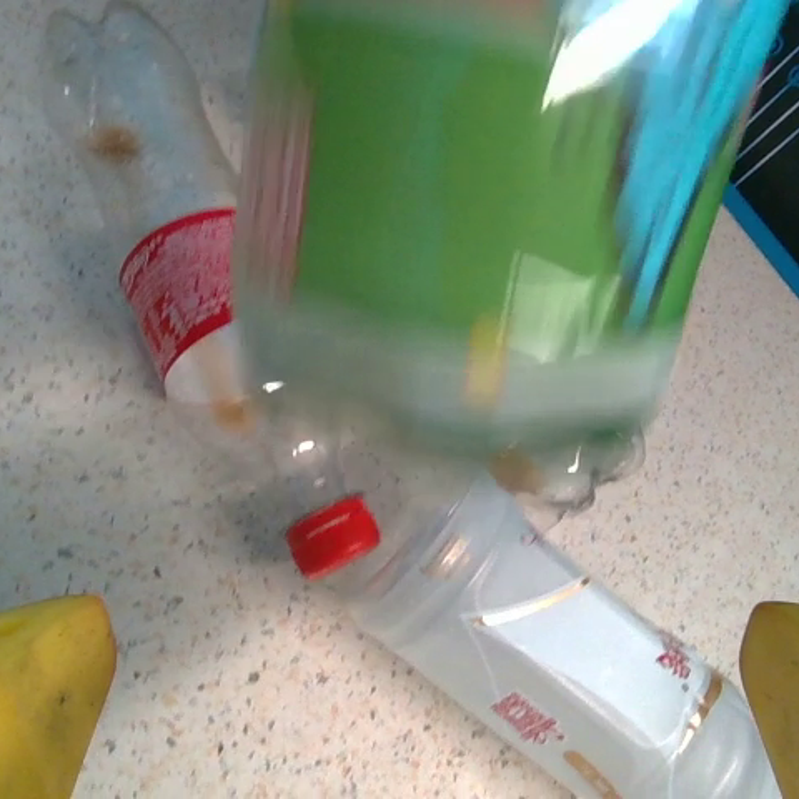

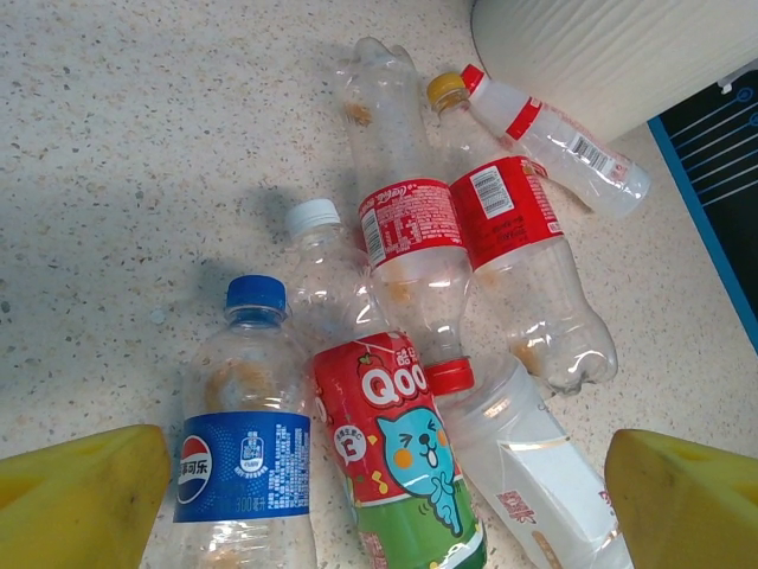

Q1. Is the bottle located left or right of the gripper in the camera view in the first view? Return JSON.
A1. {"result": "right"}

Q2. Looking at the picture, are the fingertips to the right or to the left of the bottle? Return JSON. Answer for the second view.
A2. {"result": "right"}

